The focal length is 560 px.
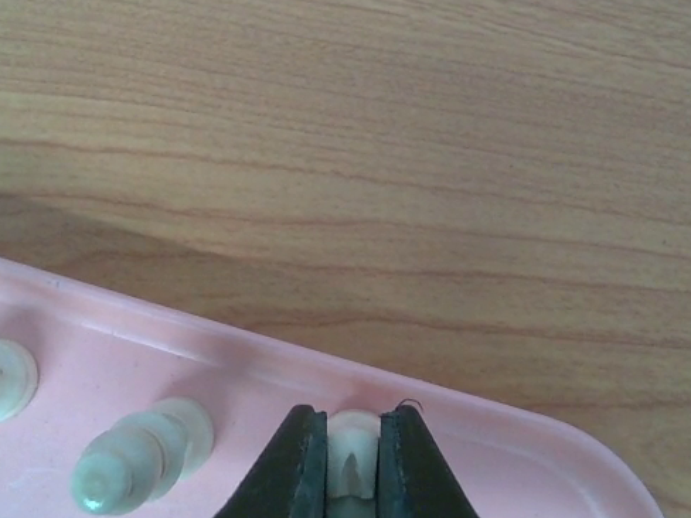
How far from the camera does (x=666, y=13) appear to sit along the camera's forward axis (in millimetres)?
142

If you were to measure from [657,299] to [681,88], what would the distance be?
5.5 cm

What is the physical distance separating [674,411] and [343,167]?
0.313 feet

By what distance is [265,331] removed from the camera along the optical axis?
0.424 feet

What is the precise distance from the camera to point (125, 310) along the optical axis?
11.6cm

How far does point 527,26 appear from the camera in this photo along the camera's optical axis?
0.464 feet

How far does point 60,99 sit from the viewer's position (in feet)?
0.46

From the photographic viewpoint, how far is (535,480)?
0.12 m

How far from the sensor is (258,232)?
0.13 m

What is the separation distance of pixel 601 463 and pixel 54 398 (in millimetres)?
117

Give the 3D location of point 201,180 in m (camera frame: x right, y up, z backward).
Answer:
(-0.035, 0.019, -0.135)

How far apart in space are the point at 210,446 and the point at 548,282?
8.5cm

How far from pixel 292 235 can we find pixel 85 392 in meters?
0.06

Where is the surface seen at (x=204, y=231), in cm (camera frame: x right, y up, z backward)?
(-3.4, 0.7, -13.3)

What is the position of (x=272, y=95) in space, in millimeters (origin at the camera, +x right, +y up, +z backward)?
(-18, 41, -139)

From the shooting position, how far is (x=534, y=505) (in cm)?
11.9

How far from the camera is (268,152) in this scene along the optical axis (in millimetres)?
136

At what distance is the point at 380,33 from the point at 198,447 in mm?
108
